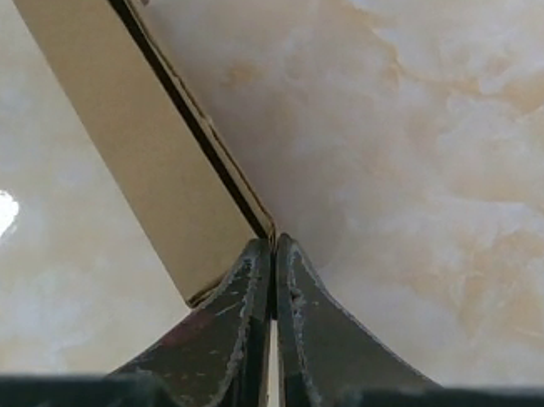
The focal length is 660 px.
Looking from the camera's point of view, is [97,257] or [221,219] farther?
[97,257]

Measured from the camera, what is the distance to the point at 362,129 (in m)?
0.250

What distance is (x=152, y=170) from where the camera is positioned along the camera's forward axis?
0.521 ft

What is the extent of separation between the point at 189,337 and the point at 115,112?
8.7cm

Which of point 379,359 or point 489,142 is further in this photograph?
point 489,142

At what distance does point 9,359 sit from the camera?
247mm

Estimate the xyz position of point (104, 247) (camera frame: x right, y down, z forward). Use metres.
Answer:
(-0.064, 0.017, 0.252)

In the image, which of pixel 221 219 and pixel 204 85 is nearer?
pixel 221 219

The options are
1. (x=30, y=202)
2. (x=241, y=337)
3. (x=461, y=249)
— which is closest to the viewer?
(x=241, y=337)

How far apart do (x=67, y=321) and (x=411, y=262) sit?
129 millimetres

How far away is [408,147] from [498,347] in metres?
0.079

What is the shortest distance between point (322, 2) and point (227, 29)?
4.0 centimetres

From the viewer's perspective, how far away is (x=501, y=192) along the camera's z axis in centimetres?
24.0

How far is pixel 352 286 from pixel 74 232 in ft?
0.354

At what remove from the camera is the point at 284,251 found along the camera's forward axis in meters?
0.135

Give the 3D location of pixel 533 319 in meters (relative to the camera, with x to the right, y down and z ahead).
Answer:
(0.093, 0.041, 0.231)

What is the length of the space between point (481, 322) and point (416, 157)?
64mm

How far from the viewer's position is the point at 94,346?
0.804 ft

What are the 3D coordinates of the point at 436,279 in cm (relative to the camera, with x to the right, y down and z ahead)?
(6.0, 2.7, 23.7)

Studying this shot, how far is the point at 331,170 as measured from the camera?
24.8cm

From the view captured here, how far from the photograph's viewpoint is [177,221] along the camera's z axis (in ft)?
0.511

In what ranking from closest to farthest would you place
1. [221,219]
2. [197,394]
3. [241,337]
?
[197,394], [241,337], [221,219]

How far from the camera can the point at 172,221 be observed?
0.512 feet
